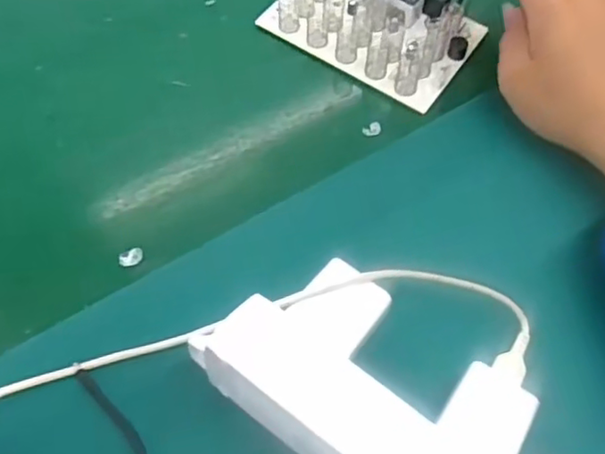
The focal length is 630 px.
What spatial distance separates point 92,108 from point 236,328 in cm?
19.4

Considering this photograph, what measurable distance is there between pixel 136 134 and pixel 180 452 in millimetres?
187

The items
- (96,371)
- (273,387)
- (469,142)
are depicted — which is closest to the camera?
(273,387)

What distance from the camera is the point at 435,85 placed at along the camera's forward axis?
0.391 m

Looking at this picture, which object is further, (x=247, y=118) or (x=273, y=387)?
(x=247, y=118)

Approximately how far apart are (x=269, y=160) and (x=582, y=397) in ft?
0.707

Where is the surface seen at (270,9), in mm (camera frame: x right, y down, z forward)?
(-20, -142, 419)

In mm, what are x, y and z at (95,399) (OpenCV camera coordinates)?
(-92, 77, 287)

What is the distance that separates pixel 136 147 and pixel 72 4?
0.127 metres

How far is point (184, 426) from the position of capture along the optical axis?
0.283 metres

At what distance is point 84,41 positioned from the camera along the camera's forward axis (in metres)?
0.412

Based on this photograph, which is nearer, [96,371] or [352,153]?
[96,371]

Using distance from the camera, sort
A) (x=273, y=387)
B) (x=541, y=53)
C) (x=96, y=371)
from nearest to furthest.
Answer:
(x=273, y=387), (x=96, y=371), (x=541, y=53)

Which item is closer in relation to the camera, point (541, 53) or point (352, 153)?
point (541, 53)

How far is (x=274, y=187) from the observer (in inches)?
14.47

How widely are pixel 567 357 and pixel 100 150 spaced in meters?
0.282

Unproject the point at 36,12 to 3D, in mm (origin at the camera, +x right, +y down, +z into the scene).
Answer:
(-170, -138, 422)

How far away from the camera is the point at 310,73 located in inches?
15.81

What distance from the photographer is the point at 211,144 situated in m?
0.377

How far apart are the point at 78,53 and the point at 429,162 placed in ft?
0.746

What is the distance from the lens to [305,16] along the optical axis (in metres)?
0.416

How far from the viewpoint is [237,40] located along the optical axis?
1.359ft

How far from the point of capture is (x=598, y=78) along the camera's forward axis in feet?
1.050
